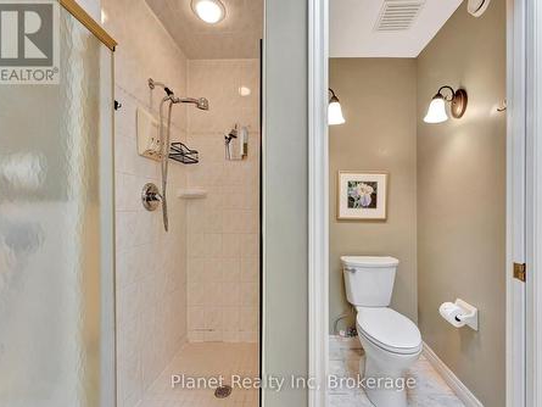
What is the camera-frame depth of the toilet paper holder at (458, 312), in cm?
157.2
